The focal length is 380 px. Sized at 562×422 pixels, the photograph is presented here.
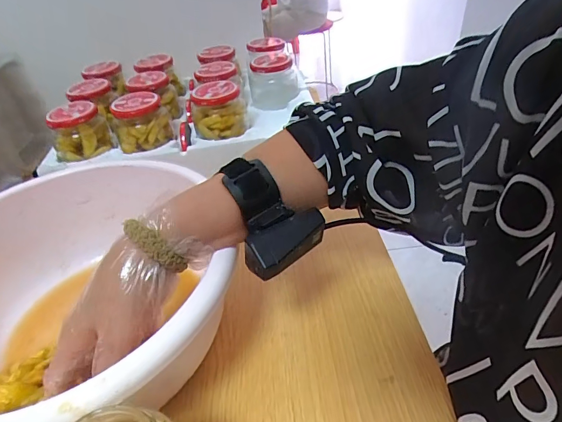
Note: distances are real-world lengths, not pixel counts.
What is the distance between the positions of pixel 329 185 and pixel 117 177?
26.8 cm

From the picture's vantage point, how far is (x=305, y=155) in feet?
1.031

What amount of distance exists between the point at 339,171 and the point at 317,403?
20.3cm

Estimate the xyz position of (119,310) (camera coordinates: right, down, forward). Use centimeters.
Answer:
(-11.1, 6.8, 26.5)

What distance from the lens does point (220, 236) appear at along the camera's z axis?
1.004 ft

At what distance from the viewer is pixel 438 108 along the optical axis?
0.898ft

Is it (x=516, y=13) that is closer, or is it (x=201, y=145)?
(x=516, y=13)

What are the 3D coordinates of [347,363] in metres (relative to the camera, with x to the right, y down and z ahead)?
(0.063, 0.143, 0.361)

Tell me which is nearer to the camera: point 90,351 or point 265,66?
point 90,351

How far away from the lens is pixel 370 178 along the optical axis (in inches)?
12.39

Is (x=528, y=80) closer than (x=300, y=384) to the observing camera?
Yes

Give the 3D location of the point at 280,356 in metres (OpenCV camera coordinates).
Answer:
(-0.001, 0.141, 0.373)

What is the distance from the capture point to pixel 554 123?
218 millimetres

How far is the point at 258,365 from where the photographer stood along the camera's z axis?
367mm

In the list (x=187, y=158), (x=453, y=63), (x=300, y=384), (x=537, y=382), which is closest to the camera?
(x=537, y=382)

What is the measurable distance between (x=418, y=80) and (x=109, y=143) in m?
0.472

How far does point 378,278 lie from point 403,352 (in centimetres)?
9.5

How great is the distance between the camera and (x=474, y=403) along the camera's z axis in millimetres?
272

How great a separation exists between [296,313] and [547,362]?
0.776 feet

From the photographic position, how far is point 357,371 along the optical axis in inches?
13.95

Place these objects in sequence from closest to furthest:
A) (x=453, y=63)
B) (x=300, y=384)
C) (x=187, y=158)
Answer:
1. (x=453, y=63)
2. (x=300, y=384)
3. (x=187, y=158)

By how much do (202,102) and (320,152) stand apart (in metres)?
0.291

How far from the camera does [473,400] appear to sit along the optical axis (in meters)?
0.273
